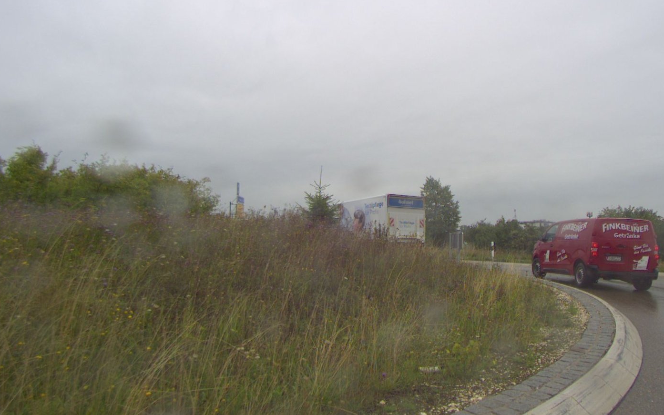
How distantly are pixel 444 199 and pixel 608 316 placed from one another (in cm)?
3294

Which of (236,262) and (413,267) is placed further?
(413,267)

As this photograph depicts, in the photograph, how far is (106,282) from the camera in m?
5.56

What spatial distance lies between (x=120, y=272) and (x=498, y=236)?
3300 cm

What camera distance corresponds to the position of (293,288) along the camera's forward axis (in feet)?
22.0

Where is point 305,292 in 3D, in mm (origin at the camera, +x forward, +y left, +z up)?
(6633, 372, -1164)

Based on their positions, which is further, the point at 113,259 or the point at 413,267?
the point at 413,267

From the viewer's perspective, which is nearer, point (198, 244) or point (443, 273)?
point (198, 244)

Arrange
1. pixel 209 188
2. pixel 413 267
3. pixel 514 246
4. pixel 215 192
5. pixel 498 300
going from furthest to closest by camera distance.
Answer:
pixel 514 246, pixel 215 192, pixel 209 188, pixel 413 267, pixel 498 300

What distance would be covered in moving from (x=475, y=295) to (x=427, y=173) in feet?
101

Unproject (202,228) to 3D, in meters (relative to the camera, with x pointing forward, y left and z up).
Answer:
(7.57, 2.07, -0.33)

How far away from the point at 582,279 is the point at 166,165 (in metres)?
12.1

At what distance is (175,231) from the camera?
7411 millimetres

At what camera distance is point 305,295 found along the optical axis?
21.0ft

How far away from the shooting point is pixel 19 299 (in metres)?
4.64

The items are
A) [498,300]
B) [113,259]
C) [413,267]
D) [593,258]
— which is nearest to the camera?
[113,259]

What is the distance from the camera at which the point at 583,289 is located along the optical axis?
10.1m

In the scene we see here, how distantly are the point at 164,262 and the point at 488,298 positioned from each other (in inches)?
194

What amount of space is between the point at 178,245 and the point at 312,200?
218 inches

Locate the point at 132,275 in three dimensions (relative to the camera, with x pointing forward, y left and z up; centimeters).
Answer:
(580, 244, -80)

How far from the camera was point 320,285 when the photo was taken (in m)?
7.11

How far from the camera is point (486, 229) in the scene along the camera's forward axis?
36.9 metres

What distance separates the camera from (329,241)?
867 cm
